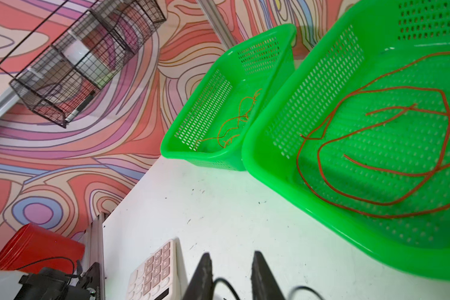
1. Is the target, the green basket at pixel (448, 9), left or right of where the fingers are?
Right, I think.
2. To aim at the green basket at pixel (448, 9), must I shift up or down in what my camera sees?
Needs to go up.
